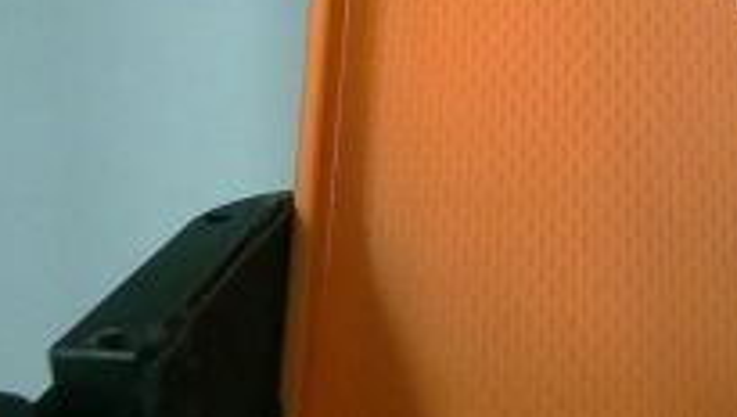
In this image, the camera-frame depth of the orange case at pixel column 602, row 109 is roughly 9 centimetres.
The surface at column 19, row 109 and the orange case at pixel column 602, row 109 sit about 14 centimetres from each other.
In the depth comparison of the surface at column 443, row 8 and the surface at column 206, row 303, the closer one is the surface at column 206, row 303.
